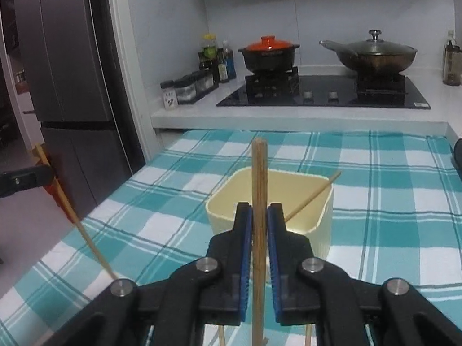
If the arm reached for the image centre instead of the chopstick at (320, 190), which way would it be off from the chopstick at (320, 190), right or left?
Left.
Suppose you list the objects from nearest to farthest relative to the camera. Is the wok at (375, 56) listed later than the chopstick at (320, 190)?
Yes.
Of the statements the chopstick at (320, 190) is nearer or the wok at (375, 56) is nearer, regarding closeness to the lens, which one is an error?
The wok is nearer.
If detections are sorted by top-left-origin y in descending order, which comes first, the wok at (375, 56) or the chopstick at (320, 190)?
The chopstick.
